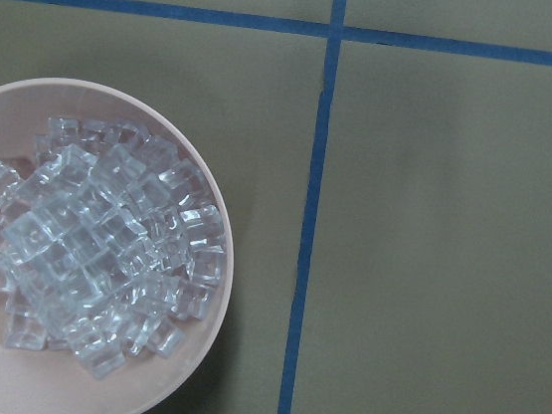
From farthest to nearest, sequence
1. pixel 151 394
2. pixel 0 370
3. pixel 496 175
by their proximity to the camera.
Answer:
1. pixel 496 175
2. pixel 0 370
3. pixel 151 394

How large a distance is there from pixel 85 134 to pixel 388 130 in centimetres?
21.5

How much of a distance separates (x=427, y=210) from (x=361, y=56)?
127 mm

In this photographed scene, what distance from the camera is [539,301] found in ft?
1.138

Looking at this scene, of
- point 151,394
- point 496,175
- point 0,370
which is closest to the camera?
point 151,394

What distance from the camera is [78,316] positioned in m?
0.309

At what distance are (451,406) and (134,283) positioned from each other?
0.258 meters

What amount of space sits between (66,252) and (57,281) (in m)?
0.022

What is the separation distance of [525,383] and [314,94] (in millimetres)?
278

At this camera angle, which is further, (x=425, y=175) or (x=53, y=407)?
(x=425, y=175)

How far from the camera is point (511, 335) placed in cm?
34.9

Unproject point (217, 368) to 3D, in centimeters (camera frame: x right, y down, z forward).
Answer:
(-4.6, 12.7, 36.1)

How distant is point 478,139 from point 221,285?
0.721ft

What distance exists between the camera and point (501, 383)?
351mm

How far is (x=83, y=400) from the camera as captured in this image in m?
0.297

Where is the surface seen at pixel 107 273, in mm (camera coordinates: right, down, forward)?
(-109, 43, 302)

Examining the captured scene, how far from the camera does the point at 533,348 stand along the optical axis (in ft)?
1.144

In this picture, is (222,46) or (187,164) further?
(222,46)

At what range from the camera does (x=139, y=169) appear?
0.981 feet

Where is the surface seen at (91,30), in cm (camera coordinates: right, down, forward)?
(-14.0, -13.4, 35.6)

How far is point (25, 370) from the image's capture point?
1.019 ft

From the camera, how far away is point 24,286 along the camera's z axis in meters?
0.314

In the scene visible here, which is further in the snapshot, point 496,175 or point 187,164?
point 496,175
